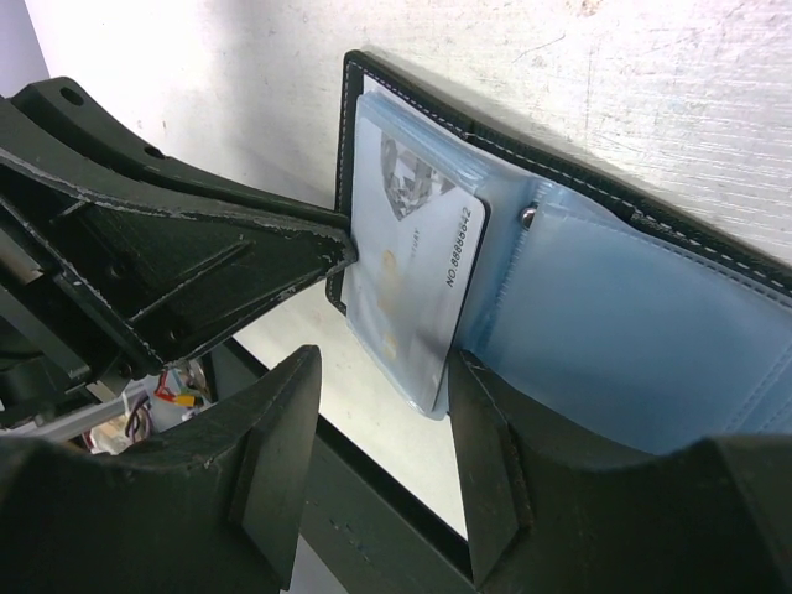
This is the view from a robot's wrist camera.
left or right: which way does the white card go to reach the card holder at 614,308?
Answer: right
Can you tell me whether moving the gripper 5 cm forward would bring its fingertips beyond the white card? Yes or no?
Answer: Yes.
